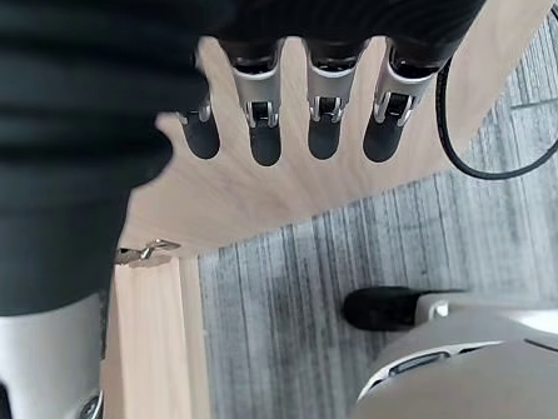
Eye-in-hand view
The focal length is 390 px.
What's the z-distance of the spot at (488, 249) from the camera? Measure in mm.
583

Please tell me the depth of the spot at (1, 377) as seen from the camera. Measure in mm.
64

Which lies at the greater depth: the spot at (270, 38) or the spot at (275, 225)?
spot at (275, 225)

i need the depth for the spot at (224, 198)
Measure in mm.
412

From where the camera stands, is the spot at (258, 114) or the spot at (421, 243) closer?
spot at (258, 114)

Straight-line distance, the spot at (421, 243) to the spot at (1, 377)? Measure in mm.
594

